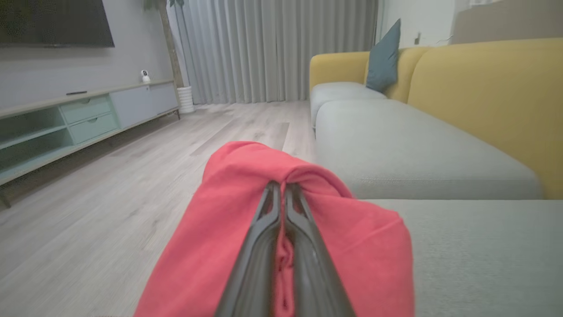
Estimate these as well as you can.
What's the camera depth reading for the spot at pixel [142, 211] in feet? Answer: ~3.5 ft
Does the spot at pixel [250, 67] sit beyond the 27 ft mark from the camera? (Y/N) Answer: N
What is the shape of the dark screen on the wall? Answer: Flat and rectangular
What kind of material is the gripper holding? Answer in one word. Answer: Cloth
depth of the spot at pixel [143, 259]
Answer in feet. Answer: ~2.6 ft
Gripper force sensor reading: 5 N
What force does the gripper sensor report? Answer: 5 N
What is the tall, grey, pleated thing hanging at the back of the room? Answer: It is a curtain.
The teal cushion at [384, 57] to the spot at pixel [142, 211], how far in feet? Answer: ~6.4 ft
